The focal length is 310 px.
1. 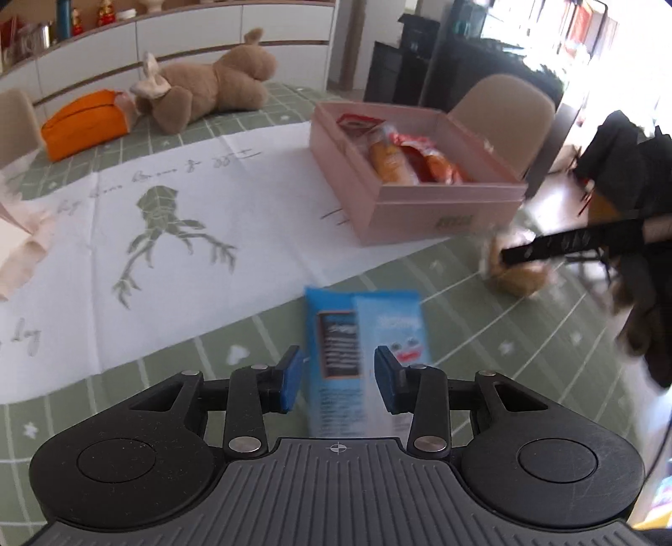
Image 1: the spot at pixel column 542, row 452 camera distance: 5 cm
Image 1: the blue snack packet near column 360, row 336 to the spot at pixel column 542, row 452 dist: 16 cm
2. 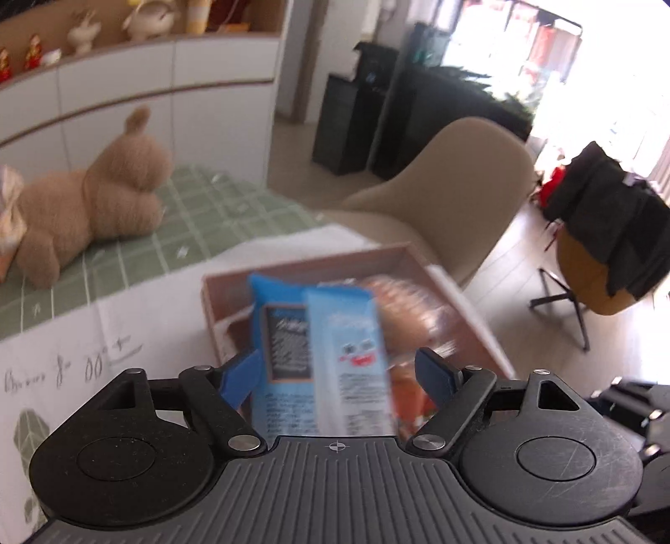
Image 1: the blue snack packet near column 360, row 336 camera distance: 21 cm
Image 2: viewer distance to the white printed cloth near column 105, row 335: 22 cm
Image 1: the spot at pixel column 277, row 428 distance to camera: 18 cm
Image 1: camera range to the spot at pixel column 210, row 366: 20 cm
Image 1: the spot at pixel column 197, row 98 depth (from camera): 38 cm
